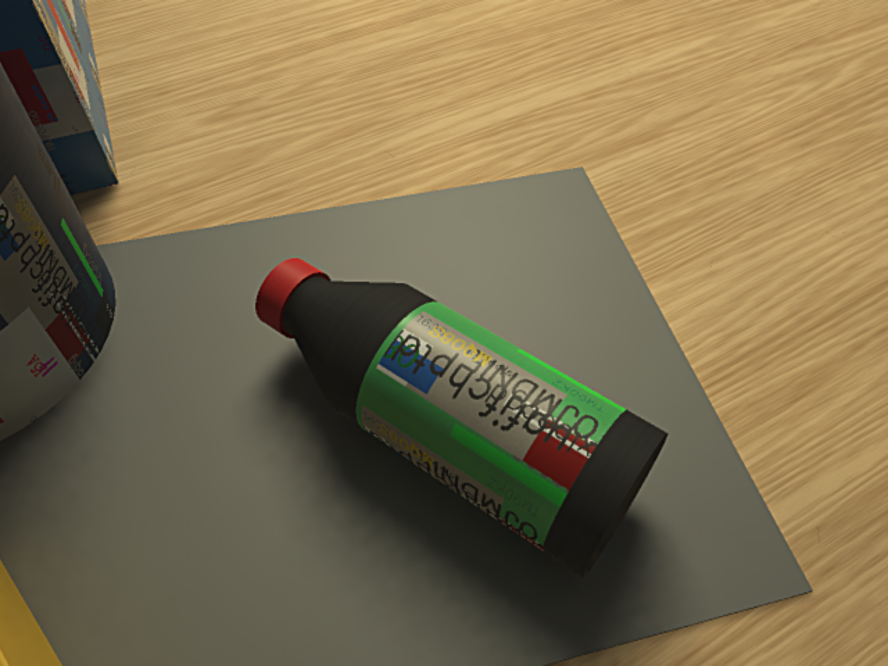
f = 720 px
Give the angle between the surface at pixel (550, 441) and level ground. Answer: 19 degrees
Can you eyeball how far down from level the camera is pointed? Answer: 52 degrees
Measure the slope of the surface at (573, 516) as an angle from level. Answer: 52 degrees
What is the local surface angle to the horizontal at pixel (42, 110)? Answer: 90 degrees
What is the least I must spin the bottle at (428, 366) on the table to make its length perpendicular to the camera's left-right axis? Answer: 53 degrees
